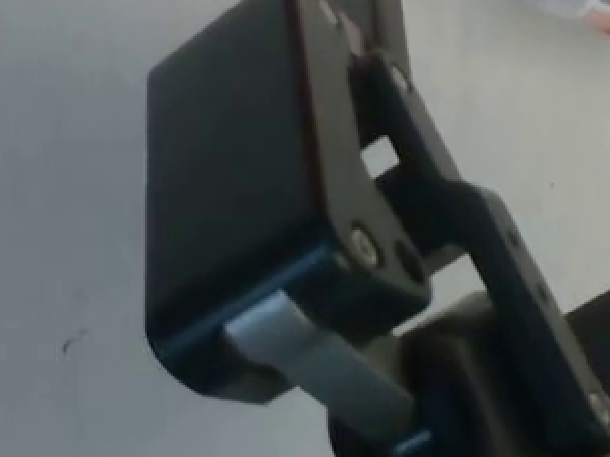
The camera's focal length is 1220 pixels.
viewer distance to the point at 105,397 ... 0.517 m.
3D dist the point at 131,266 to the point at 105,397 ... 0.073 m.
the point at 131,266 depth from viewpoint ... 0.475 m.
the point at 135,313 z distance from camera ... 0.490 m.
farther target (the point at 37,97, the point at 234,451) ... The point at 234,451.
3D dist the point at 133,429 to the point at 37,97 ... 0.166 m.
